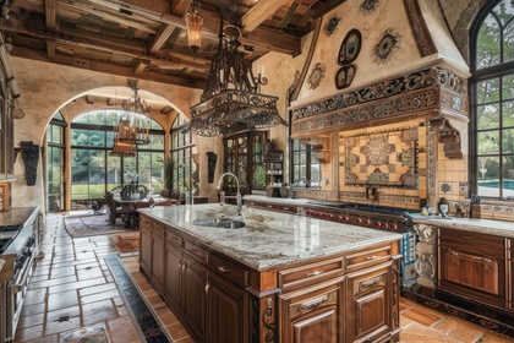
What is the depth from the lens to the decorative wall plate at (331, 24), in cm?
431.8
